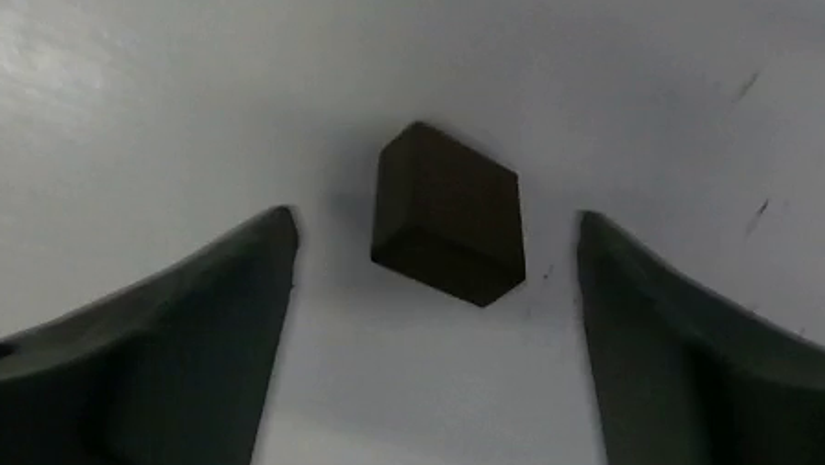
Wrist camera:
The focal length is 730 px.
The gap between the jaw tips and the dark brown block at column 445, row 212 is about 0.4 cm.
